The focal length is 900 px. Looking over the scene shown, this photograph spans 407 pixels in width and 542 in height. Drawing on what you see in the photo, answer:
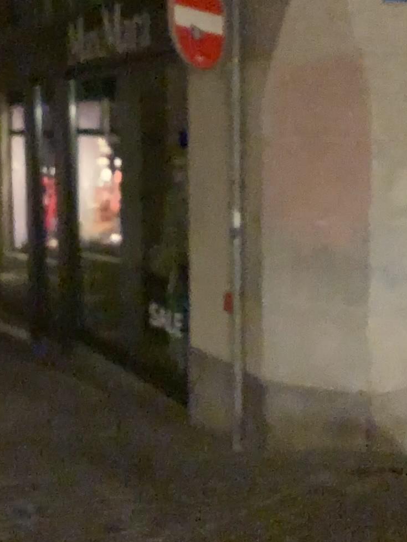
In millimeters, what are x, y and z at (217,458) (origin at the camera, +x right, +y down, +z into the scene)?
(74, 1013, 4942)

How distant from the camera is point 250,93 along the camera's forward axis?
486cm

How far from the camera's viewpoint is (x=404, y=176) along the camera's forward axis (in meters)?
4.78

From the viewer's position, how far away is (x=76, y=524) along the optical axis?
159 inches

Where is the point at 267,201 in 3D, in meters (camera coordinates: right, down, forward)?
(0.35, -0.38, 4.92)

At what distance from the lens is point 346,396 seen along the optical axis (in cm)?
485

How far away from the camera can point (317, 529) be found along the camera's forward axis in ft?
13.2

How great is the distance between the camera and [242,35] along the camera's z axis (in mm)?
4929

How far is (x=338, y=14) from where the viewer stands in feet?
14.6

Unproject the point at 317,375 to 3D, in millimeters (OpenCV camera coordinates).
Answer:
(605, 556, 4883)

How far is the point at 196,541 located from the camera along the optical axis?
3.88 meters

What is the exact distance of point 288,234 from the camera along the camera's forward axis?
4878mm
